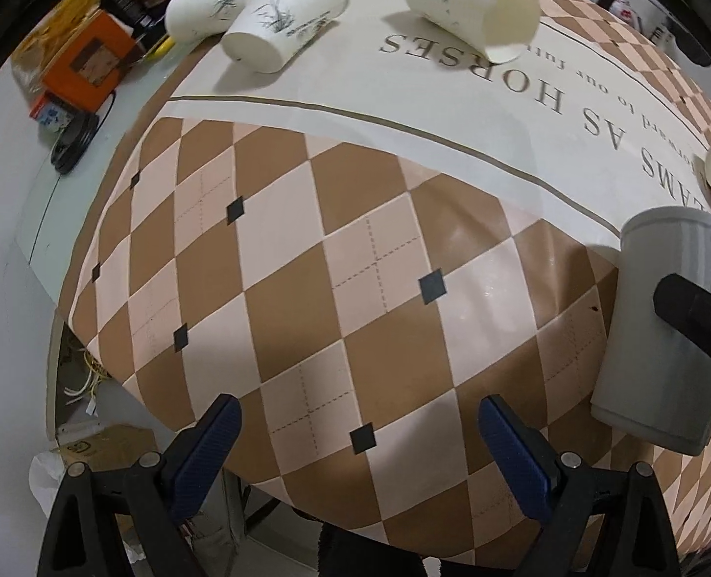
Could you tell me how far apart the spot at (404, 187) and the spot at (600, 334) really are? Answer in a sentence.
The Euclidean distance from the spot at (404, 187) to the spot at (600, 334) measures 13.7 centimeters.
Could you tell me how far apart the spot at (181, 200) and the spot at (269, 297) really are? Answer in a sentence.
Going straight from the spot at (181, 200) to the spot at (269, 297) covers 9.9 centimeters.
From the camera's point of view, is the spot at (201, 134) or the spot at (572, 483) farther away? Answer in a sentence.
Of the spot at (572, 483) and the spot at (201, 134), the more remote from the camera is the spot at (201, 134).
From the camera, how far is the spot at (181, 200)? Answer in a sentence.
The depth at the spot at (181, 200) is 17.2 centimeters.
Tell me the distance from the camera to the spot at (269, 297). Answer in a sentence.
The estimated depth of the spot at (269, 297) from the camera is 15.2 centimeters.
